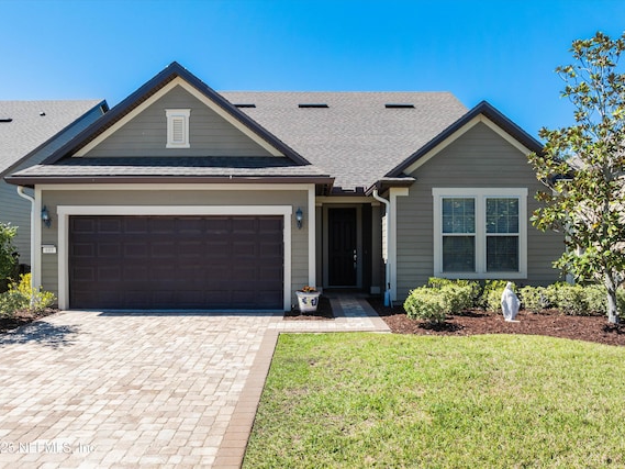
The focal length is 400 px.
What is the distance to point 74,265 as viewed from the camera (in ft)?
32.8

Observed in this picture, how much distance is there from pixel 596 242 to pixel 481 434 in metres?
5.54

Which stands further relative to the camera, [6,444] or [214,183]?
[214,183]

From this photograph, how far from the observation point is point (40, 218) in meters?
9.82

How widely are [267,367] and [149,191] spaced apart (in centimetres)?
607

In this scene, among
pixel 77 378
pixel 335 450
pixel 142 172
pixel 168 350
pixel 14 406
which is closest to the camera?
pixel 335 450

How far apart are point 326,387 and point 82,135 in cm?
896

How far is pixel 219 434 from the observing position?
3.76 metres

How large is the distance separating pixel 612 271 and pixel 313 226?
609cm

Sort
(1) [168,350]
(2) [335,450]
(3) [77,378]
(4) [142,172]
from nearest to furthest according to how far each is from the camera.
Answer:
(2) [335,450] < (3) [77,378] < (1) [168,350] < (4) [142,172]

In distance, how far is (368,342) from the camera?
22.1 ft

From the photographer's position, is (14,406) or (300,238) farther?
(300,238)

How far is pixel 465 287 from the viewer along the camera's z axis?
9.06m

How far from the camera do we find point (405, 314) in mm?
8933

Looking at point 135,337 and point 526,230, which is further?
point 526,230

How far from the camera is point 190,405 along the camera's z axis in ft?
14.4

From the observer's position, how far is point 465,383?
4.73 metres

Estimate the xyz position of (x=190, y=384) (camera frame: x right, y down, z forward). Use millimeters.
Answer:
(-1495, 1850, 5020)

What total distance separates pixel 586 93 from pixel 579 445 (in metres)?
6.76

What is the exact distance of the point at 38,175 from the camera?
9.46 meters

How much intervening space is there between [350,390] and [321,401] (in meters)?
0.45

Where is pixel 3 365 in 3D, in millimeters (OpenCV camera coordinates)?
(-4374, 1855, 5886)

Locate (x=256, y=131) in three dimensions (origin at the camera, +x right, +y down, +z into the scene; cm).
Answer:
(-139, -257, 1012)
